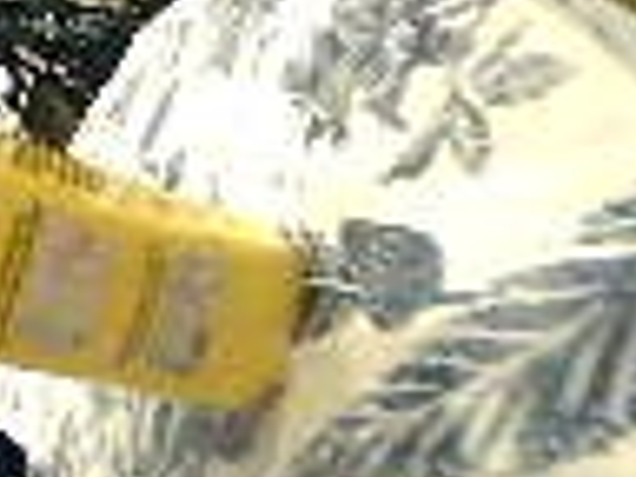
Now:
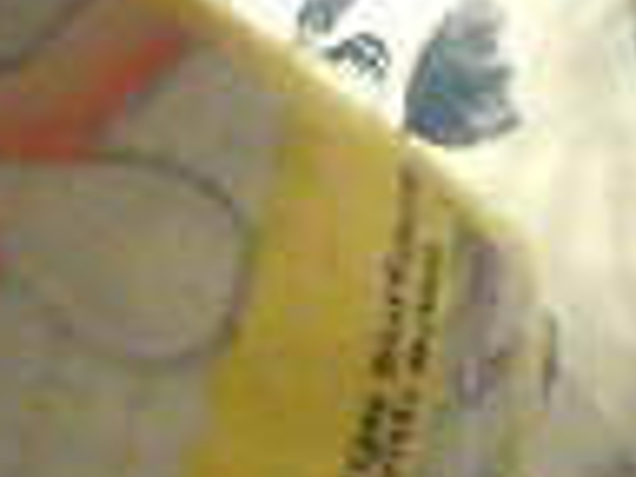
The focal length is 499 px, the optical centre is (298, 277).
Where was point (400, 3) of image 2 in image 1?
[165, 141]
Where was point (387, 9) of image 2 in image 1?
[162, 145]
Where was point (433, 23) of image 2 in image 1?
[171, 153]
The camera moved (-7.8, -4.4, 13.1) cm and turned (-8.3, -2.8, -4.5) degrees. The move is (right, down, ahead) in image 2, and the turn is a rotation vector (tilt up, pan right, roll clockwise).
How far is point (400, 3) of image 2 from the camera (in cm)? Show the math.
Match in image 1: (165, 141)
Lens distortion: too large to triangulate
Depth by eye ≈ 11.9 cm
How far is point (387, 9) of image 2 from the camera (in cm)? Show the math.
Match in image 1: (162, 145)
Lens distortion: too large to triangulate
Depth by eye ≈ 12.3 cm
